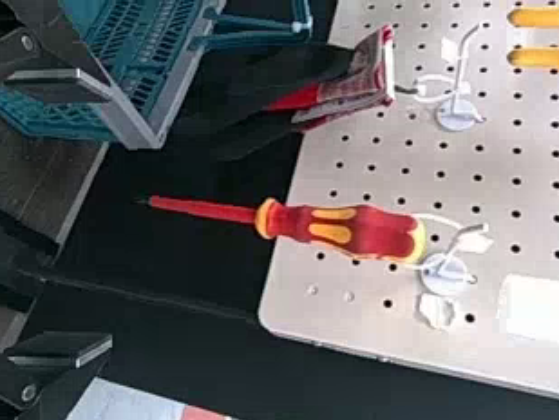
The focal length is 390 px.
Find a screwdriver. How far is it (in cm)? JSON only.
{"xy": [351, 232], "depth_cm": 22.6}
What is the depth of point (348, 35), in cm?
42.1
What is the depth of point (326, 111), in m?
0.323
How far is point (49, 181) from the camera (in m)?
0.426
